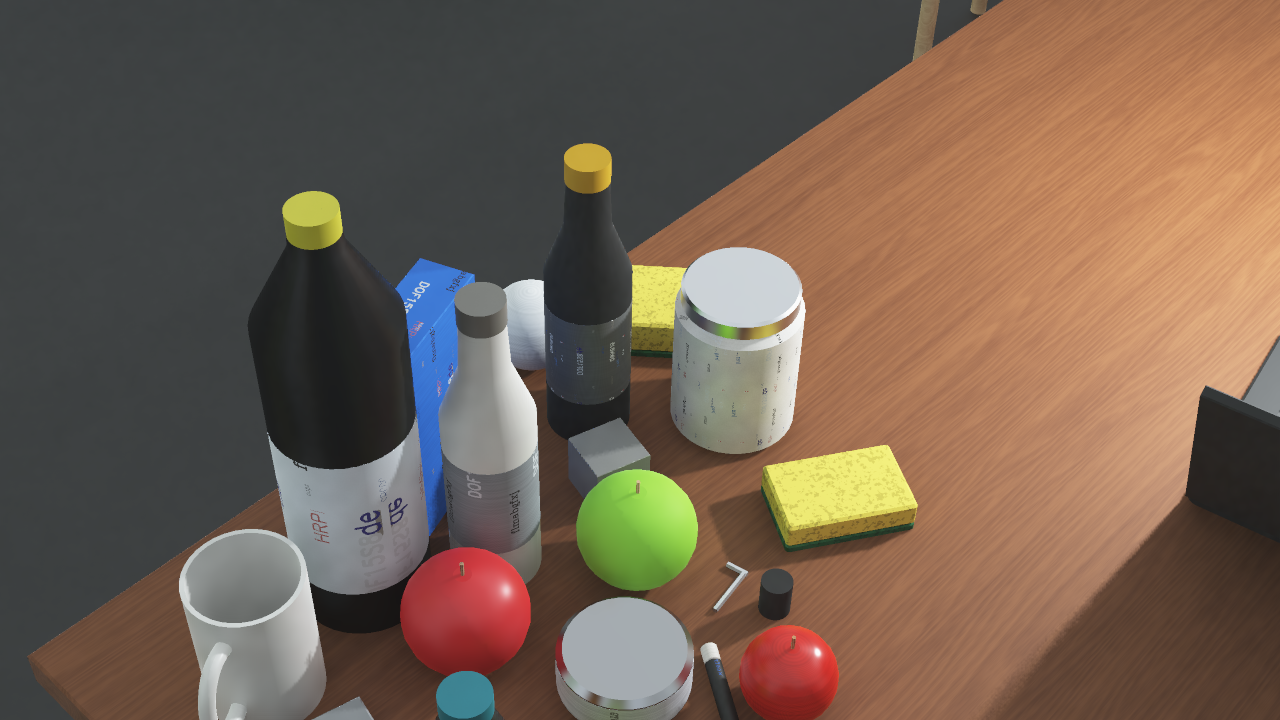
Measured from the camera, point [19, 471] is 2238 millimeters away.
The sponge at [838, 498] appears at a camera distance of 1131 millimeters.
Of point [947, 475] and the can at [624, 661], the more remote from the camera is point [947, 475].
